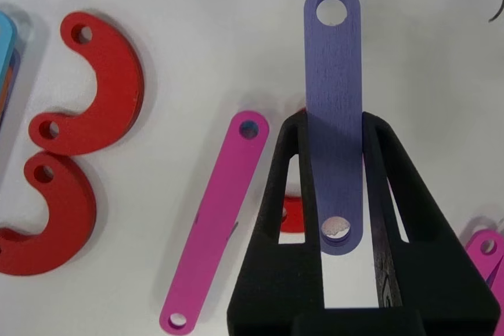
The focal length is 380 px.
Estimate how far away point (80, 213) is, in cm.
19.2
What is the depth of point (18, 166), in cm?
19.4
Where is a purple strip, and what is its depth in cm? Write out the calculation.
Pixel: (333, 85)
Endpoints: (307, 119), (362, 118)
Apparent size = sqrt((362 - 307)^2 + (119 - 118)^2) = 55 px
Real size ≈ 1.9 cm
Distance = focal length * real size / apparent size = 380 * 1.9 / 55 = 13.1 cm
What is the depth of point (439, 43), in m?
0.196
